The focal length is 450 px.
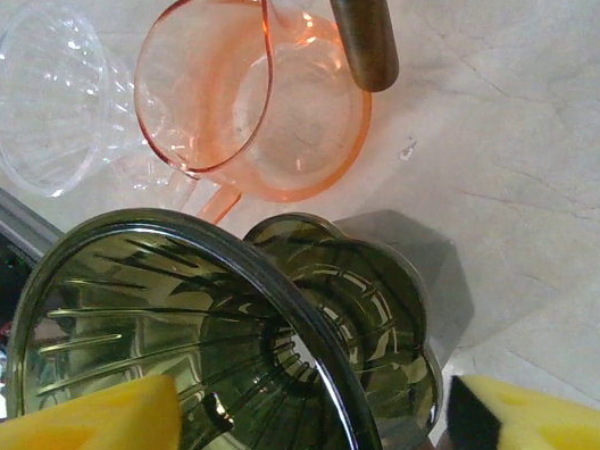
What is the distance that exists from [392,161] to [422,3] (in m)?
0.081

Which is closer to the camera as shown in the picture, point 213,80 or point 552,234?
point 552,234

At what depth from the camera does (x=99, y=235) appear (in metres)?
0.095

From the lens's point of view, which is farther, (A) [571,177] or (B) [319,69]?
(B) [319,69]

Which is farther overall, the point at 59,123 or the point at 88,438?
the point at 59,123

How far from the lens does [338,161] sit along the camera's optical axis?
0.834 ft

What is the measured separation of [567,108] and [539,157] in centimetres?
2.4

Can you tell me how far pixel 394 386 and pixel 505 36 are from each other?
6.78 inches

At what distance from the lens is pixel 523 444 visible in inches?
2.44

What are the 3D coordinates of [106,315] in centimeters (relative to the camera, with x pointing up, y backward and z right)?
(-2.5, -12.3, -5.3)

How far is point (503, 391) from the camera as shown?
0.080 metres

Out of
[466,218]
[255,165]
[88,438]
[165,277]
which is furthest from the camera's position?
[255,165]

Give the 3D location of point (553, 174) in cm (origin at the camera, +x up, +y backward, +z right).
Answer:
(2.4, -20.4, 11.8)

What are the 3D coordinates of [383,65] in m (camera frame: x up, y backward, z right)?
(0.069, -0.192, 0.036)

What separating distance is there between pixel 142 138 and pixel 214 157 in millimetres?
67

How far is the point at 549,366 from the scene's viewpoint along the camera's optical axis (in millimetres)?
210

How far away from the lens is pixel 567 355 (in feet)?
0.677

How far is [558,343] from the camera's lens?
208 mm

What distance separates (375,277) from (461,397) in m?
0.059

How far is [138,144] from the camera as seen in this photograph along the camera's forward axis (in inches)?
12.84

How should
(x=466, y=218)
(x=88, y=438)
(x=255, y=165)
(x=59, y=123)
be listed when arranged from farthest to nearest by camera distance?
(x=59, y=123), (x=255, y=165), (x=466, y=218), (x=88, y=438)

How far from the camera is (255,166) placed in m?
0.281

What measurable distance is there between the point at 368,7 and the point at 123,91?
22.7 cm
